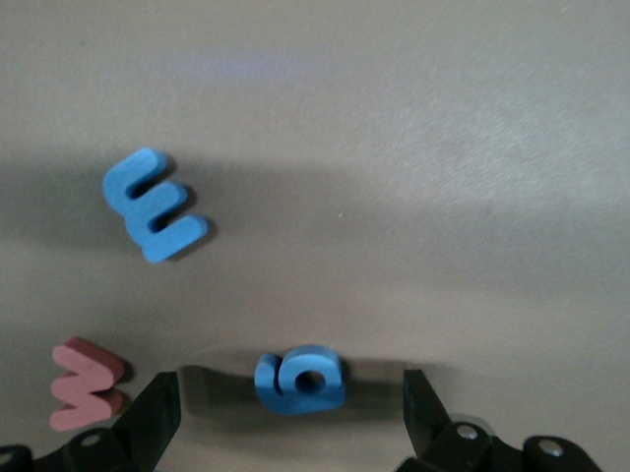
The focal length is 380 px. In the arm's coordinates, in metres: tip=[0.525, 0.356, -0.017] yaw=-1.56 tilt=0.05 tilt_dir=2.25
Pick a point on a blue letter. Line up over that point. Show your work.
Blue letter: at (299, 380)
Going straight down, the gripper lands at: (291, 376)
Error right in the picture: about 0.005 m
Error up in the picture: about 0.007 m
Picture right, in the arm's axes = (cos(yaw), sin(yaw)) = (cos(-1.56), sin(-1.56)) = (0.011, -1.000)
Picture up, in the arm's axes = (-sin(yaw), cos(yaw)) = (1.000, 0.011)
Move = error right * picture right + error up * picture up = 0.005 * (0.011, -1.000) + 0.007 * (1.000, 0.011) = (0.007, -0.005) m
New position = tip + move = (0.525, 0.356) + (0.007, -0.005) = (0.532, 0.351) m
Distance to move = sqrt(0.007^2 + (-0.005)^2) = 0.009 m
Lined up before the move (within 0.02 m)? 0.009 < 0.02, so yes
